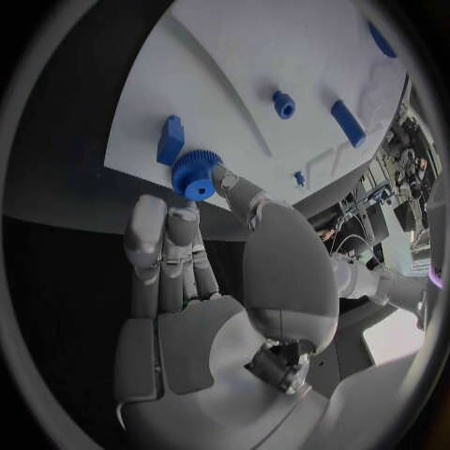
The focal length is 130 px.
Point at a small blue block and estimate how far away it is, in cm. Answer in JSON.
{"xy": [171, 142], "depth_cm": 6.9}
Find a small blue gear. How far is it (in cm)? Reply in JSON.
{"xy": [191, 175], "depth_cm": 11.5}
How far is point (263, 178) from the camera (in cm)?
18.3
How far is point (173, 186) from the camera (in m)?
0.12
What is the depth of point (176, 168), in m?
0.11
